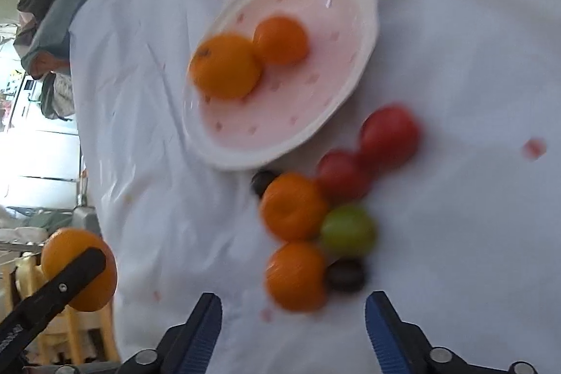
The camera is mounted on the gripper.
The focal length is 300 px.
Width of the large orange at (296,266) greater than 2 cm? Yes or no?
Yes
